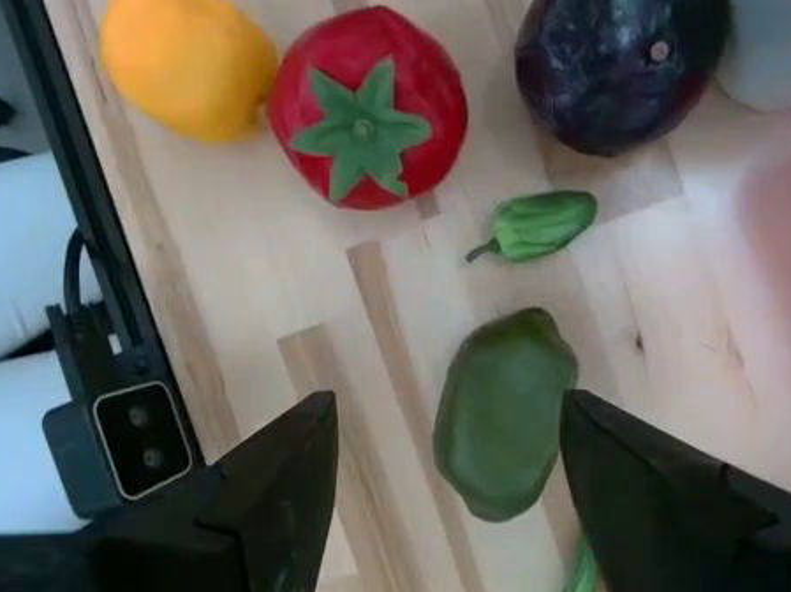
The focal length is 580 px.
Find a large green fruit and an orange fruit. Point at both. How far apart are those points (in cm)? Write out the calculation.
Large green fruit: pixel (504, 414), depth ≈ 19.3 cm
Orange fruit: pixel (187, 62), depth ≈ 20.0 cm
Gap in the image plane ≈ 16.5 cm
Depth gap = 20.0 - 19.3 = 0.7 cm
Total distance = √(gap in the image plane² + depth gap²) = √(16.5² + 0.7²) = 16.5 cm
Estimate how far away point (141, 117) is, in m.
0.26
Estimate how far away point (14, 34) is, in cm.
26.8
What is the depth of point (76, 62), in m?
0.26
